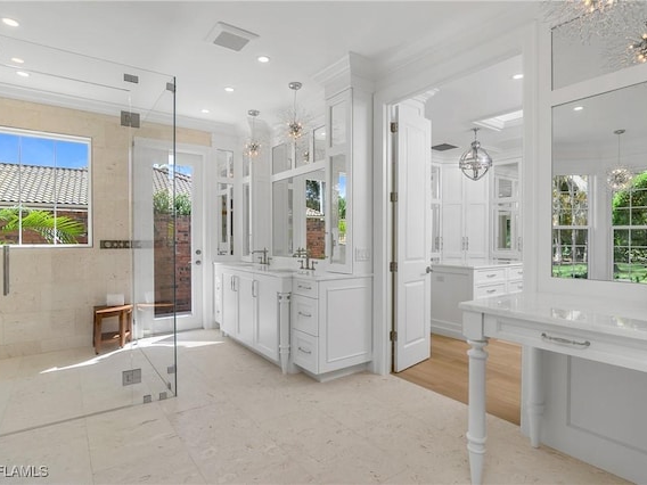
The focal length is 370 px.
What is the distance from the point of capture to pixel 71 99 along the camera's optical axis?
12.8 feet

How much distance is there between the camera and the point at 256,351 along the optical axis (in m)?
3.81

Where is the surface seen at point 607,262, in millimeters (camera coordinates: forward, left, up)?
(1918, -1490, -104)

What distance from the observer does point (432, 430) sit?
90.9 inches

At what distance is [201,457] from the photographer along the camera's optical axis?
2.06 meters

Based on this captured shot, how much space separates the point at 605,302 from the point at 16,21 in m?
4.09

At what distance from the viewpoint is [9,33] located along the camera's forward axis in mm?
2844

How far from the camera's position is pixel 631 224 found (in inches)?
72.1

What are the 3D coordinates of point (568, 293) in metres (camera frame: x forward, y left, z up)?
(2.04, -1.36, -0.28)

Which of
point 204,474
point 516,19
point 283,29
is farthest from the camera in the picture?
point 283,29

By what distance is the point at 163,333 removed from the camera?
3.24 meters

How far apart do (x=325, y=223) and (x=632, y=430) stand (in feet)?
8.72

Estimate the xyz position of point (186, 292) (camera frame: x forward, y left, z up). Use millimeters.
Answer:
(4904, 1776, -642)

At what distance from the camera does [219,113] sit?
15.1 feet

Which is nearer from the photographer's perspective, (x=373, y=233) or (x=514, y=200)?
(x=373, y=233)

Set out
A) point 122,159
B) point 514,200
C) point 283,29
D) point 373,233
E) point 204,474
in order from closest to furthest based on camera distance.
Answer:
1. point 204,474
2. point 283,29
3. point 373,233
4. point 122,159
5. point 514,200

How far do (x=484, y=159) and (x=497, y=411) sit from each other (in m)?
3.06

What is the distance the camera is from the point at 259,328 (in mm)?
3691

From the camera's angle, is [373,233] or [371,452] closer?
[371,452]

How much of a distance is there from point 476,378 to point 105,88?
380 centimetres

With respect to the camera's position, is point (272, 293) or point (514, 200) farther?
point (514, 200)

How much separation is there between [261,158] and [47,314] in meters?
2.83

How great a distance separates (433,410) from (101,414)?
7.49ft
